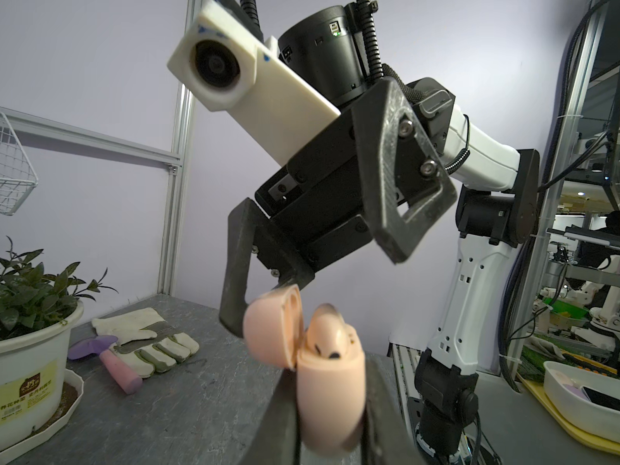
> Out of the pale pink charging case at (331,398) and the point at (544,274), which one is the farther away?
In this photo, of the pale pink charging case at (331,398) and the point at (544,274), the more distant one is the point at (544,274).
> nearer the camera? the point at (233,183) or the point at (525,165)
Between the point at (233,183) and the point at (525,165), the one more in the foreground is the point at (525,165).
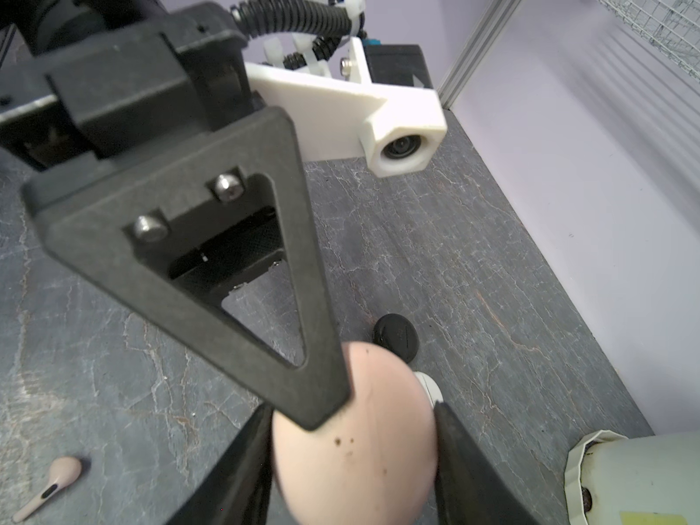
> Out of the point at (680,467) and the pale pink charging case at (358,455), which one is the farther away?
In this photo, of the point at (680,467) and the pale pink charging case at (358,455), the more distant one is the point at (680,467).
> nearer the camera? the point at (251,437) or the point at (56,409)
Between the point at (251,437) and the point at (56,409), the one more in the foreground is the point at (251,437).
